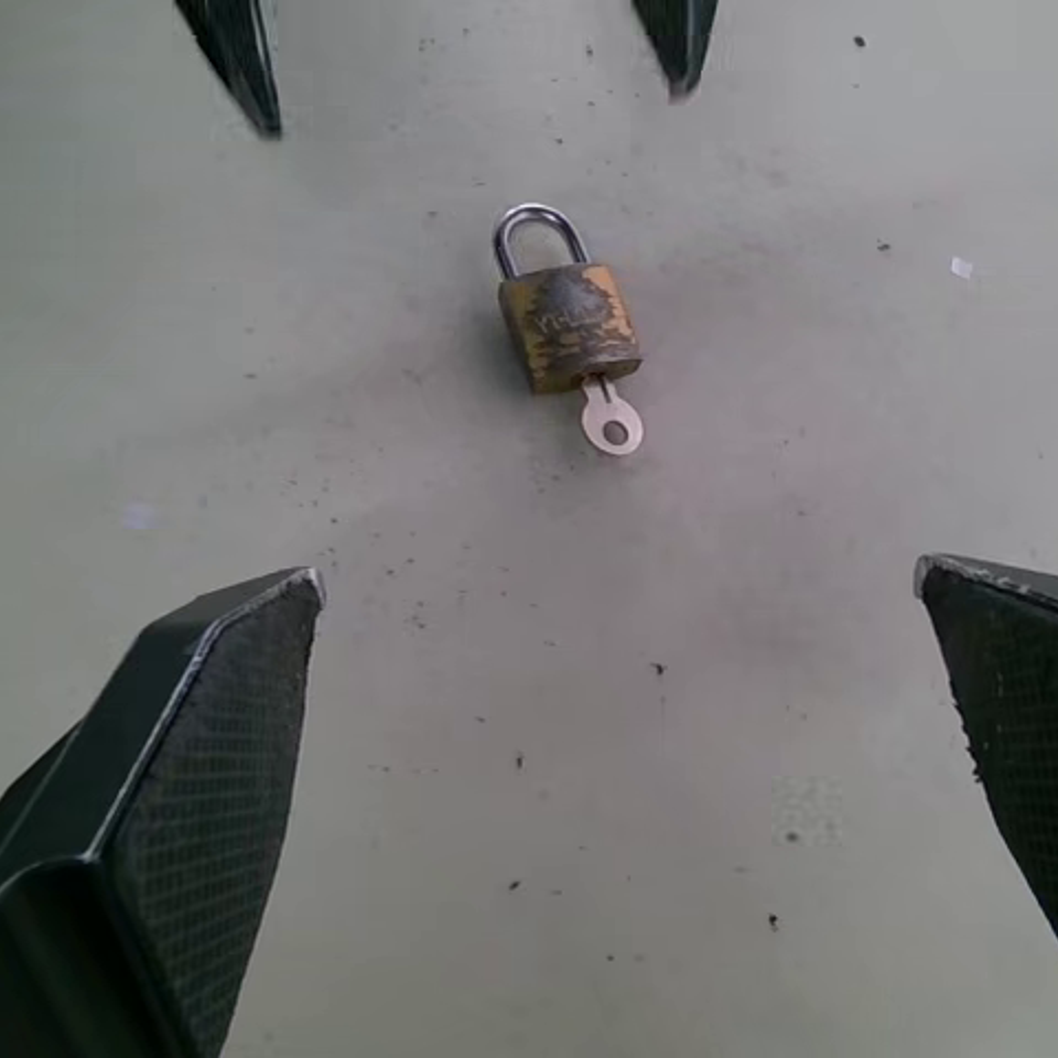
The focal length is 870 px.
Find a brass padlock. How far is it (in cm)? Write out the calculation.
Location: (567, 314)
Edges: (519, 350), (626, 309)
Size in the image = sqrt((626 - 519)^2 + (350 - 309)^2) = 115 px
True size: about 2.5 cm
Depth = focal length * true size / size in the image = 870 * 2.5 / 115 = 18.9 cm
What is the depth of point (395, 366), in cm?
18.8
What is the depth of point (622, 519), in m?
0.183
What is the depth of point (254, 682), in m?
0.081
